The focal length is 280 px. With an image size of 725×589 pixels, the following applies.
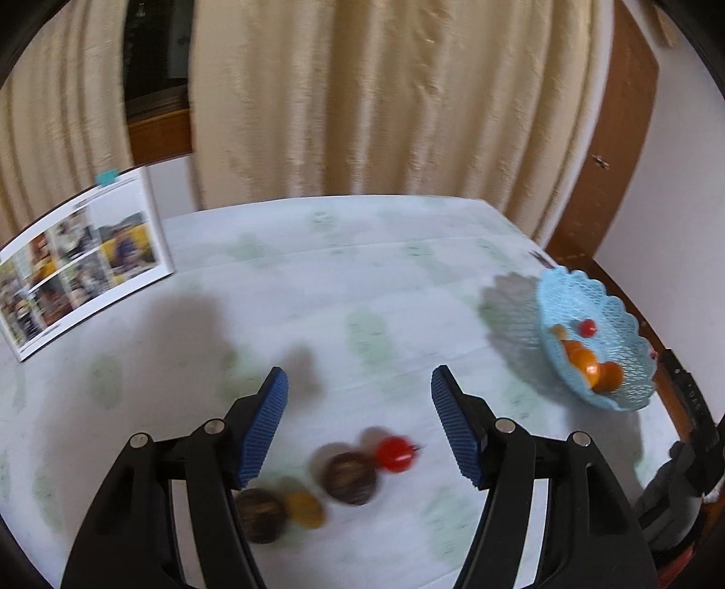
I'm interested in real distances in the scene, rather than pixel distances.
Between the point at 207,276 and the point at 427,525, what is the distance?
32.9 centimetres

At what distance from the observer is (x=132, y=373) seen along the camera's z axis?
193 millimetres

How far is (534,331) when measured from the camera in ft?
0.953

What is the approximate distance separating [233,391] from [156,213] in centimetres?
23.0

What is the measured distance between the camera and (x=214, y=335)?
0.240 m

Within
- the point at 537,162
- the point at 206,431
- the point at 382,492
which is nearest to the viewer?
the point at 206,431

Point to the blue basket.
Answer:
(635,358)

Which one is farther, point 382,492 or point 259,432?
point 382,492

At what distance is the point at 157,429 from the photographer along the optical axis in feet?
0.541

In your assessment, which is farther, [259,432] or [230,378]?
[230,378]

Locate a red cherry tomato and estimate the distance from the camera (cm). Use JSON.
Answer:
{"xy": [397, 453], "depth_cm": 16.6}

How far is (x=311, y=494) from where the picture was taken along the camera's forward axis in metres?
0.158

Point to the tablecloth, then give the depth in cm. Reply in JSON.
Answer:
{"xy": [363, 281], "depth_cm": 31.6}

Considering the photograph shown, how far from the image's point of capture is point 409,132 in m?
0.566

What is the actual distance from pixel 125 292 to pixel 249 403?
0.991 feet

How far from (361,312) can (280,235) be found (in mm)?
167

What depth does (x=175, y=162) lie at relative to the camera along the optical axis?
49.6 centimetres

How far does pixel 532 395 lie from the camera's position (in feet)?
0.746

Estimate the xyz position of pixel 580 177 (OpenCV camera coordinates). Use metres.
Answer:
(1.162, -0.645, 1.024)

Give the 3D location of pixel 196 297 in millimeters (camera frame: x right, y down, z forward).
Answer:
(-180, -2, 269)
